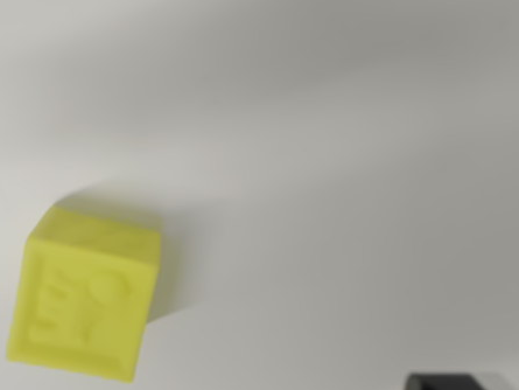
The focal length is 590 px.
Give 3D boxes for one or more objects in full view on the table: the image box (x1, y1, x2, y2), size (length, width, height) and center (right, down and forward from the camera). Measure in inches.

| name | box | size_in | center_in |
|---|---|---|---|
| yellow block | [7, 207, 160, 382] | [2.2, 2.1, 2.0] | [-3.0, 1.6, 10.0] |

